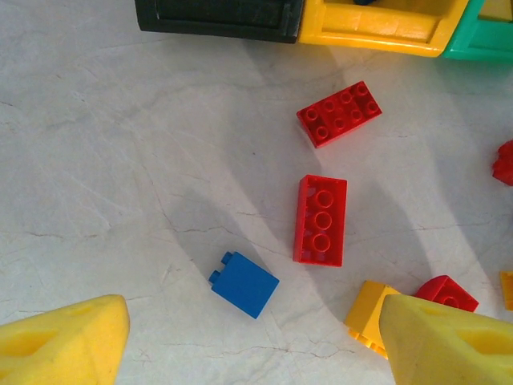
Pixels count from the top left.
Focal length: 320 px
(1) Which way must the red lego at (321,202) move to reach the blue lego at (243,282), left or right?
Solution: left
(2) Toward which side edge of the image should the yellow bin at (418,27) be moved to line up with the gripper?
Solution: left
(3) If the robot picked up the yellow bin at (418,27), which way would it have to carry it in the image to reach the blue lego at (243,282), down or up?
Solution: down
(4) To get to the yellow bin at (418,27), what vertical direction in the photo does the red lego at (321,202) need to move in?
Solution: up
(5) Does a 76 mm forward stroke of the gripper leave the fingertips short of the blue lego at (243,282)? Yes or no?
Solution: yes
